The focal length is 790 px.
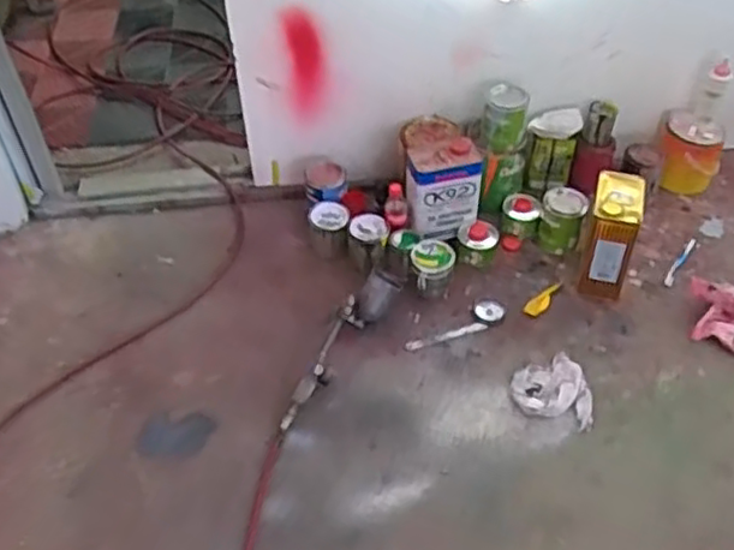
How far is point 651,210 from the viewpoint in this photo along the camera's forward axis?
2.24 metres

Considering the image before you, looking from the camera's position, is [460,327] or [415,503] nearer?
[415,503]

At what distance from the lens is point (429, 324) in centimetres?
194.6

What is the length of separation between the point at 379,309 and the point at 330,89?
0.62 metres

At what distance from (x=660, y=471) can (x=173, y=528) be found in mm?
991

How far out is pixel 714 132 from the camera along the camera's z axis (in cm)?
220.3

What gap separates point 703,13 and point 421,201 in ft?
3.06

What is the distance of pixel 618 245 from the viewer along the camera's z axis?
1.86 m

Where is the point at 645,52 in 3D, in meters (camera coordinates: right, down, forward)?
(0.759, -0.607, 2.129)

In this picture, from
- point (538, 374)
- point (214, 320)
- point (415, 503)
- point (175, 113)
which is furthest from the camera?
point (175, 113)

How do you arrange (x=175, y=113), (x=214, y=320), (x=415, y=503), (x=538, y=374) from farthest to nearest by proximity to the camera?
(x=175, y=113), (x=214, y=320), (x=538, y=374), (x=415, y=503)

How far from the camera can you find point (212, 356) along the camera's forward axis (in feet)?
6.16

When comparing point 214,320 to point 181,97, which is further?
point 181,97

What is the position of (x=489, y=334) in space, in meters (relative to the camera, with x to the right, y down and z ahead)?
(0.293, 0.142, 1.885)

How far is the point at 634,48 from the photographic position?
6.936 ft

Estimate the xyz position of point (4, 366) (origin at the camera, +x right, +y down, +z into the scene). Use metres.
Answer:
(-0.853, 0.216, 1.900)

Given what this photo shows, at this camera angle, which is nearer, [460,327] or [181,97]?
[460,327]

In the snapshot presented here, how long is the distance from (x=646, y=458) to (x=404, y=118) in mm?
1080

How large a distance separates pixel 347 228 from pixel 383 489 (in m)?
0.69

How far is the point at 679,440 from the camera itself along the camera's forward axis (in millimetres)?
1675

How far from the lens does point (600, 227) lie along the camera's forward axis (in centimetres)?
186.7

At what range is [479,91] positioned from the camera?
2162 millimetres

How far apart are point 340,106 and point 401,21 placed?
27.8 cm
